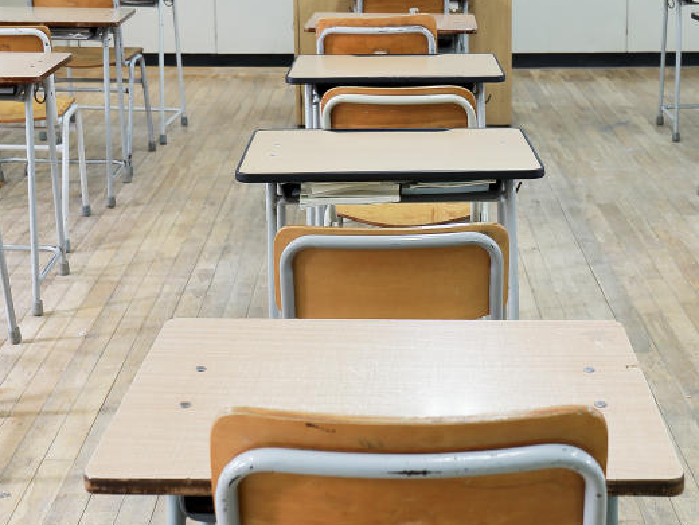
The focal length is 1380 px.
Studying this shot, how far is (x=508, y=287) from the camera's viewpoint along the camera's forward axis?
292 cm

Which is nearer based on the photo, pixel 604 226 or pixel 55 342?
pixel 55 342

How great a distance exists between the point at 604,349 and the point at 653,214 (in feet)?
13.0

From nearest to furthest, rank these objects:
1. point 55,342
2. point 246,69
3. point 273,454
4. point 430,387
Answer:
point 273,454 < point 430,387 < point 55,342 < point 246,69

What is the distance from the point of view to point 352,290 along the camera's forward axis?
2466mm

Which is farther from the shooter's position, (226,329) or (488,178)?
(488,178)

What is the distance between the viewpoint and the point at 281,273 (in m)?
2.41

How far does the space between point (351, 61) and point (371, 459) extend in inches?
131

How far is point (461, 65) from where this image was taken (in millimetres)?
4396

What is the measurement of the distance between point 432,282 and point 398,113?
1.34 meters

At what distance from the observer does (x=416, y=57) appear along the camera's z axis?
15.4 feet

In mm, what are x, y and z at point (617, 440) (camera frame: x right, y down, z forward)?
(312, 207, 1602)

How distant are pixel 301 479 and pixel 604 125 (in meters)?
6.48

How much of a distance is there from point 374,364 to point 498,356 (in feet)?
0.55

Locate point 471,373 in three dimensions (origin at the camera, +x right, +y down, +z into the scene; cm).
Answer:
(16, 14, 180)

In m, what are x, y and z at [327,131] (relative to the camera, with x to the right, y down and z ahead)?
(-0.05, -0.32, 3.41)

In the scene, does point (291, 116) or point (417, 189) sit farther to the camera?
point (291, 116)

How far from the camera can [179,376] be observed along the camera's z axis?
5.99 ft

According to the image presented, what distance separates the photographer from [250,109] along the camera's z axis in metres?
8.27

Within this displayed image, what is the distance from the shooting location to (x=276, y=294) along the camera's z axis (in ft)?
8.56

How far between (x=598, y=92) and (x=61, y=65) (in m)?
4.94

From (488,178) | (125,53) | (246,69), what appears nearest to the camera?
(488,178)

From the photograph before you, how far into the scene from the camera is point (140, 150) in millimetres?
7161
